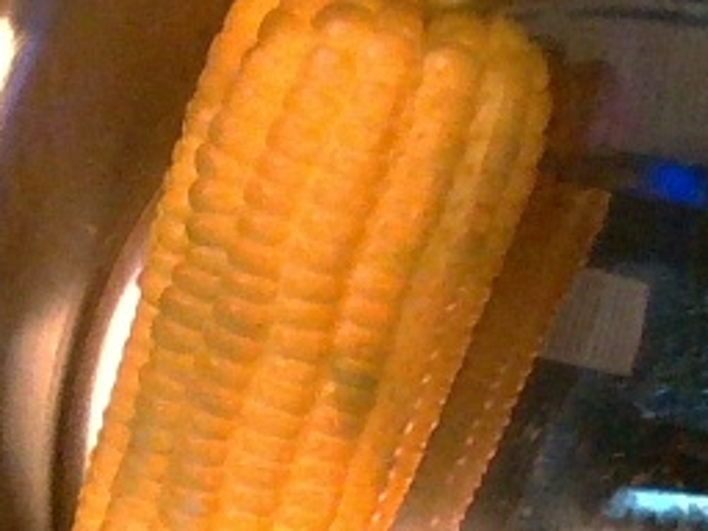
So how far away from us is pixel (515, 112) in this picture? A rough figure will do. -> 16cm
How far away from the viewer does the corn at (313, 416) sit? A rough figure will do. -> 16cm
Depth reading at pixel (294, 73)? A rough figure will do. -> 15cm
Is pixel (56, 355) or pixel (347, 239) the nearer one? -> pixel (347, 239)
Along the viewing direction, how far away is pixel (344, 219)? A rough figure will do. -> 15cm
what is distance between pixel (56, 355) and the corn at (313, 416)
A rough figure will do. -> 7cm
